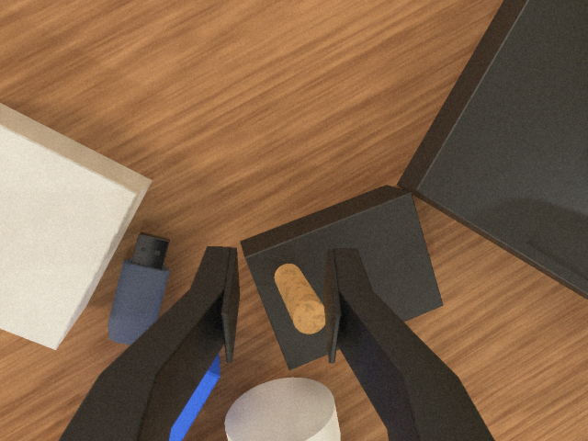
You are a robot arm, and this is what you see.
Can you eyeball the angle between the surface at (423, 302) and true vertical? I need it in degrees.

90 deg.

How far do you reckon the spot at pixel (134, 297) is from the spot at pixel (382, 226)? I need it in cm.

10.1 centimetres.

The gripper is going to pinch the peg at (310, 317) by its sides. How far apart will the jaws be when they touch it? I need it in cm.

1.0 centimetres.

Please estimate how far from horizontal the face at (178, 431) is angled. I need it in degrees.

1 deg.

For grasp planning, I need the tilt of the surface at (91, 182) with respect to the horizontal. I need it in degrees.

0 deg.

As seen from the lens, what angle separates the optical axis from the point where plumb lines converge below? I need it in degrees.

15 deg.

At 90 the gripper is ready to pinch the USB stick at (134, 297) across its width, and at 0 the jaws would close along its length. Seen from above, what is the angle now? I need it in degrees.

74 deg.

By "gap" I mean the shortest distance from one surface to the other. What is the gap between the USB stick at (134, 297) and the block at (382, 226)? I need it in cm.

2.8 centimetres.

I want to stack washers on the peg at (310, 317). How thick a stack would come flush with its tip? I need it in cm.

3.9 centimetres.

